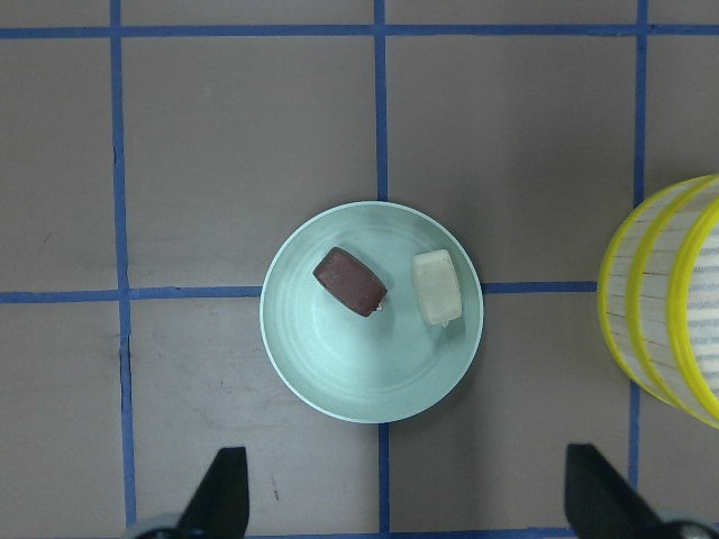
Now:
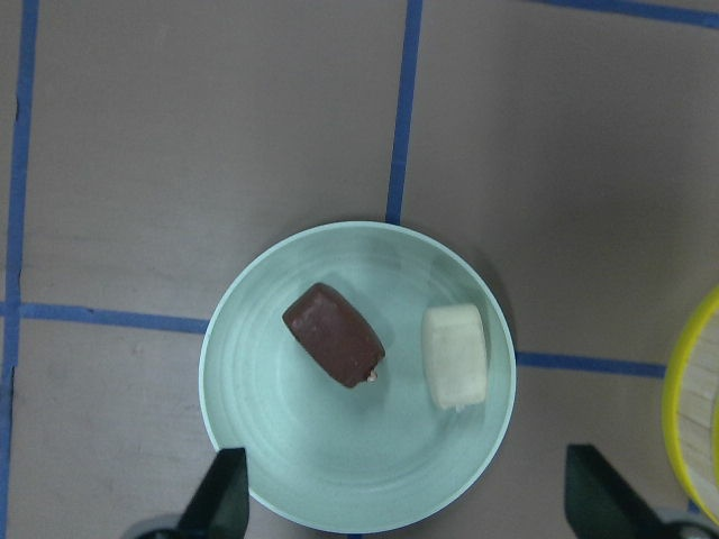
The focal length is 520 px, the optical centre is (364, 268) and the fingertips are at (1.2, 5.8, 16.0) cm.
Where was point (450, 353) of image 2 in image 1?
[431, 282]
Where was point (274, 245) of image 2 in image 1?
[300, 226]
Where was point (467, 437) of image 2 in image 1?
[455, 347]
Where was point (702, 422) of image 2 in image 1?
[621, 313]
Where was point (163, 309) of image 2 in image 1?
[228, 282]
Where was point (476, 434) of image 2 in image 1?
[461, 344]
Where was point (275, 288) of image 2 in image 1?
[305, 257]
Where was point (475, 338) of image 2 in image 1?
[447, 269]
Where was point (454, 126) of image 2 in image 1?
[418, 128]
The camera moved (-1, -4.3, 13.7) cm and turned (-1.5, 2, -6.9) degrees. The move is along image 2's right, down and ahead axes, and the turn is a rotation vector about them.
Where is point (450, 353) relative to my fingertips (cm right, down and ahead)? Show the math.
In image 1: (431, 282)
Lens distortion: small
With the camera's turn undone = (431, 282) rotated by (1.5, -2, 6.9) degrees = (411, 275)
Disparity in y = 275 - 353 = -78 px
Pixels from centre = 275 - 268 = 7 px
Depth = (focal length * move down - pixels from centre * move ahead) / disparity = (520 * (-4.3) - 7 * 13.7) / (-78) = (-2236 - 95.9) / (-78) = -2331.9 / (-78) = 29.9 cm
Right of the camera = (x - centre x) * depth / focal length = (450 - 364) * 29.9 / 520 = 4.9 cm
Down from the camera = (y - centre y) * depth / focal length = (353 - 268) * 29.9 / 520 = 4.9 cm
From the fingertips = (right, down, depth) - fingertips = (4.9, 4.9, 29.9) - (1.2, 5.8, 16.0) = (3.7, -0.9, 13.9) cm
Between the fingers? no
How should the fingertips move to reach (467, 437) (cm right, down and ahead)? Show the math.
In image 1: (455, 347)
Lens distortion: small
With the camera's turn undone = (455, 347) rotated by (1.5, -2, 6.9) degrees = (427, 342)
Disparity in y = 342 - 437 = -95 px
Pixels from centre = 342 - 268 = 74 px
Depth = (focal length * move down - pixels from centre * move ahead) / disparity = (520 * (-4.3) - 74 * 13.7) / (-95) = (-2236 - 1013.8) / (-95) = -3249.8 / (-95) = 34.2 cm
Right of the camera = (x - centre x) * depth / focal length = (467 - 364) * 34.2 / 520 = 6.8 cm
Down from the camera = (y - centre y) * depth / focal length = (437 - 268) * 34.2 / 520 = 11.1 cm
From the fingertips = (right, down, depth) - fingertips = (6.8, 11.1, 34.2) - (1.2, 5.8, 16.0) = (5.6, 5.3, 18.2) cm
Between the fingers? no
